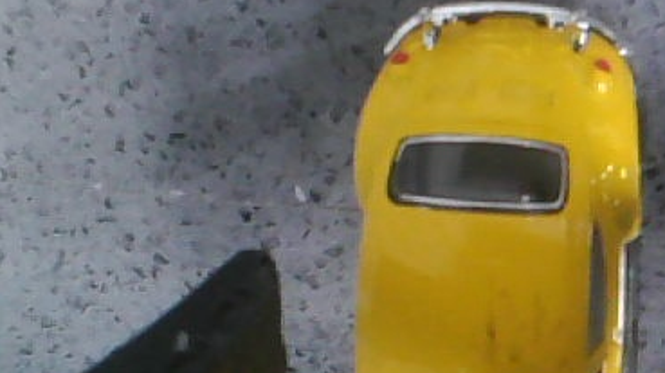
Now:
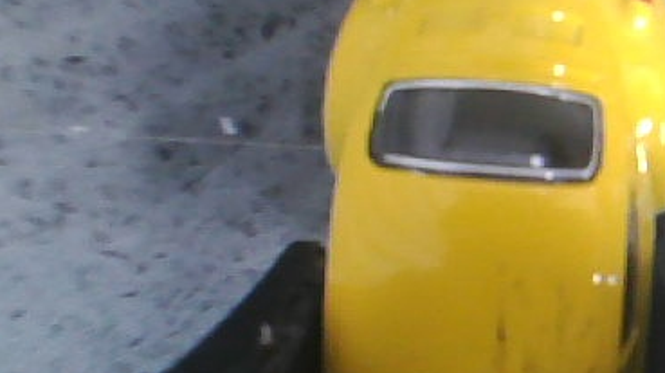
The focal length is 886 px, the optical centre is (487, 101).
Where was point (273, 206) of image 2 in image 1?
[334, 263]
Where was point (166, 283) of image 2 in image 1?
hidden
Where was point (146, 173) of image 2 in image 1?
[230, 232]
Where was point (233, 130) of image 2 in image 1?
[304, 198]
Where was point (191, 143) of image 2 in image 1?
[269, 207]
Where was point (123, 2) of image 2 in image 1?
[220, 90]
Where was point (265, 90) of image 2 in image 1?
[332, 165]
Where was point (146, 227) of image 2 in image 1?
hidden
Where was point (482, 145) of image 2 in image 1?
moved
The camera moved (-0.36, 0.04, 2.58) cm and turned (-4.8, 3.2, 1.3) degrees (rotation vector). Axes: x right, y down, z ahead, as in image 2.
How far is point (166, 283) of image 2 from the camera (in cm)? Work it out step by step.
Match in image 1: hidden, so can't triangulate
Depth ≈ 14.9 cm
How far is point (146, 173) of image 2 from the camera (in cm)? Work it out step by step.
Match in image 1: (230, 232)
Lens distortion: small
Without the rotation = (230, 232) rotated by (4.8, -3.2, -1.3) degrees = (180, 165)
Disparity in x = 180 − 146 = 34 px
Pixels from centre = 180 − 487 = -307 px
Depth = (focal length × move right − pixels from centre × move ahead) / disparity = (886 × (-0.36) − (-307) × 2.58) / 34 = (-318.96 − (-792.06)) / 34 = 473.1 / 34 = 13.9 cm
